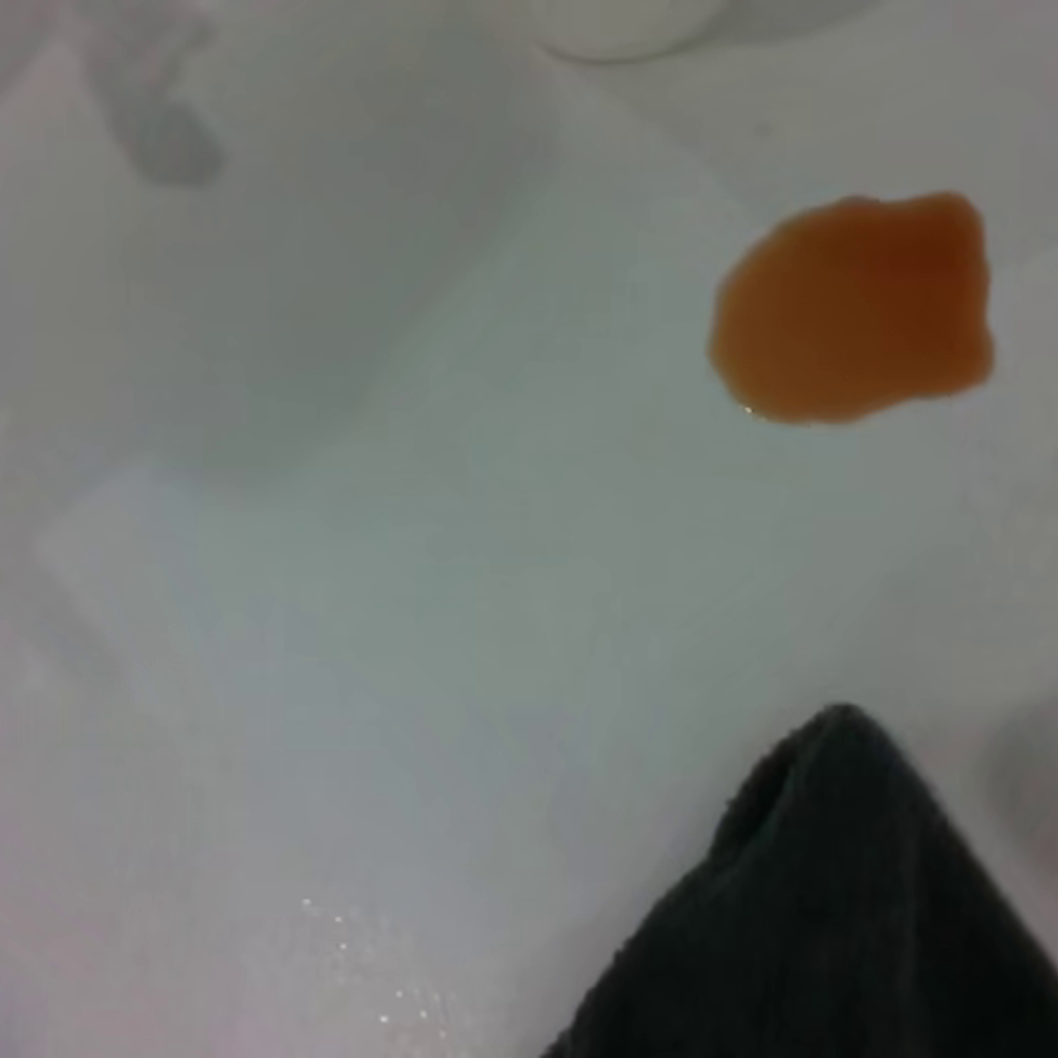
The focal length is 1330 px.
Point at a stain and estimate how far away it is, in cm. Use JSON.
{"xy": [854, 305], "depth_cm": 23.1}
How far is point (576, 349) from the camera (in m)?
0.23
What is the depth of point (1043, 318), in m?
0.23
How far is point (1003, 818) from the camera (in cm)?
20.7
